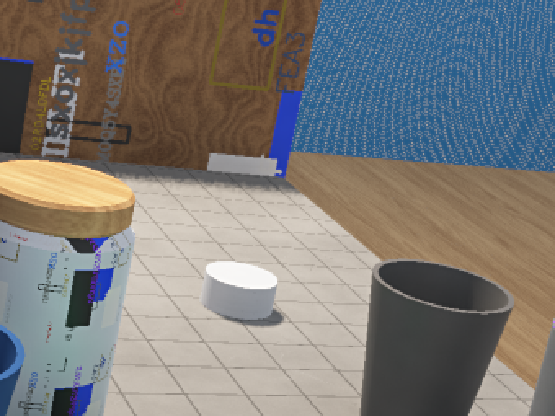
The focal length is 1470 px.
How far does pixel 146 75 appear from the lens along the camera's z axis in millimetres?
1156

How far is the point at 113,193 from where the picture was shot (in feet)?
2.176

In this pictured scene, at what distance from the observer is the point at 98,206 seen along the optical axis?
0.640 metres

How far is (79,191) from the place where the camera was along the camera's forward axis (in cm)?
65.5

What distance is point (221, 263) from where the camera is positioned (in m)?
0.901
